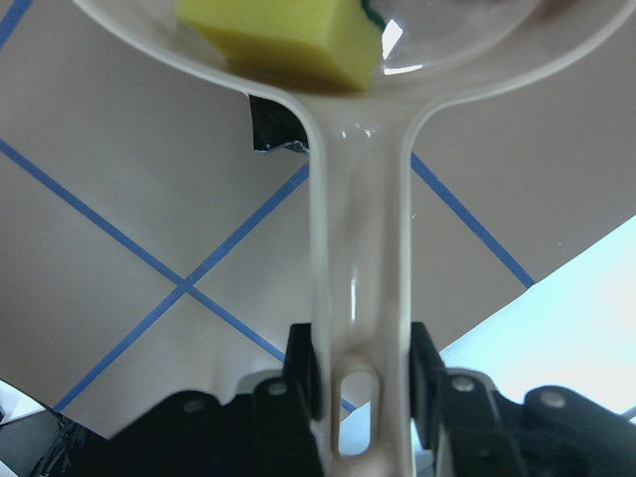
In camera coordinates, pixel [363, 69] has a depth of 7.0 inches.
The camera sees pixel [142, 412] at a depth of 20.4 inches.
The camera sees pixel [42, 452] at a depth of 24.7 inches.
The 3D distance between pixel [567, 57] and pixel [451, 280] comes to 12.0 inches.
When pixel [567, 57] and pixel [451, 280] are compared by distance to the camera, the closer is pixel [567, 57].
